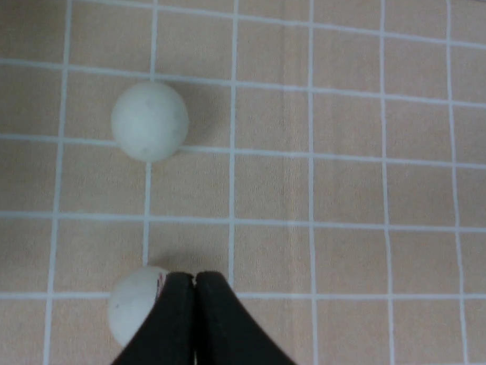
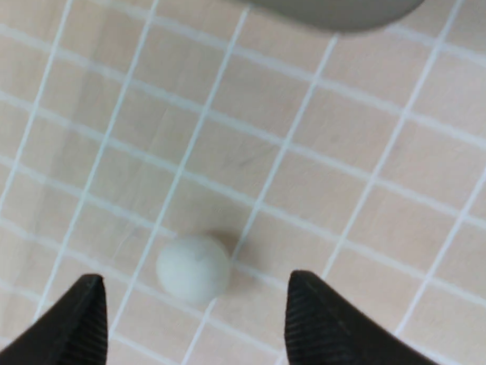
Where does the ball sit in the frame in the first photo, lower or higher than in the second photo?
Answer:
higher
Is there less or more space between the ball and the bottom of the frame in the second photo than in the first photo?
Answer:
less
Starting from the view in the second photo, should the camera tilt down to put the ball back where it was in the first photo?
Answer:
yes
